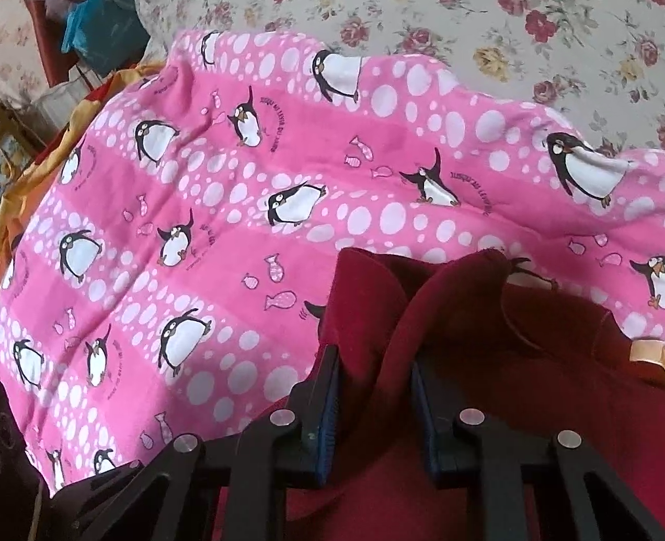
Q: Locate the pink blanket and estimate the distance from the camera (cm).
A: (261, 216), 27.5 centimeters
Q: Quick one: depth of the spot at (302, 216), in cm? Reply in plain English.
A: Close to 26.0 centimeters.
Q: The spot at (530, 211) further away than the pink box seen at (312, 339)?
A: I don't see a pink box.
